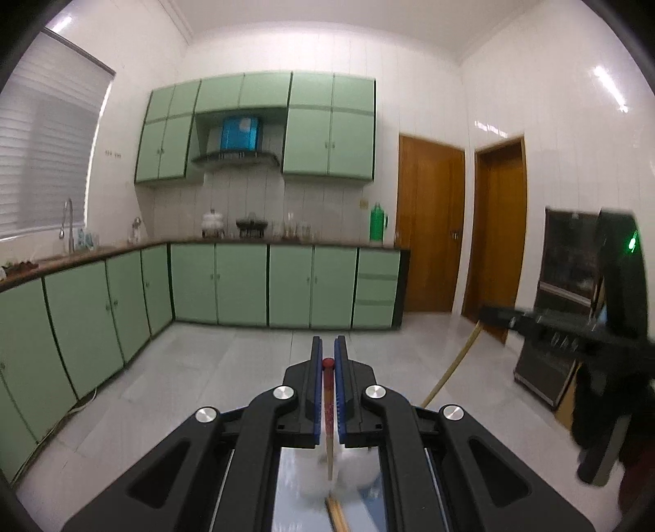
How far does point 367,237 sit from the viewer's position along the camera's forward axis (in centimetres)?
260.4

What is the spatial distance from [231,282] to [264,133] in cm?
158.6

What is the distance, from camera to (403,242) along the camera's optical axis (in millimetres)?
2648

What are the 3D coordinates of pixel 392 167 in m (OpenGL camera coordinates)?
(0.702, 1.192, -2.461)

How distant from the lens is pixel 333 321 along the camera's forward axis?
7.170 ft

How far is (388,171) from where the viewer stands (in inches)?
97.15

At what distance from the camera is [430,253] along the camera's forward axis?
8.874ft

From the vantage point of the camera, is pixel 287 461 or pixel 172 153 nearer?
pixel 287 461

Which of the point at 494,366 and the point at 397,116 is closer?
the point at 494,366

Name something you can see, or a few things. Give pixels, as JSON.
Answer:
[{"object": "black appliance", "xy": [564, 286]}, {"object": "red-topped chopstick", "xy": [328, 402]}]

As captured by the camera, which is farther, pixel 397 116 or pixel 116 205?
pixel 397 116

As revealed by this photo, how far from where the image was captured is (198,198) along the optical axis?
2357 millimetres

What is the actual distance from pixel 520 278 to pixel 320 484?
2.357m

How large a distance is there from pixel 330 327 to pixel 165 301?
1.517 m

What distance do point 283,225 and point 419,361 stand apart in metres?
1.576

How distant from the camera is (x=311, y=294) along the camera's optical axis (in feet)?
6.941

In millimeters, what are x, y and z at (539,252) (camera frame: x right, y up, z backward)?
(1783, 213, -1542)

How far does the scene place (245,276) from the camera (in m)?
2.037
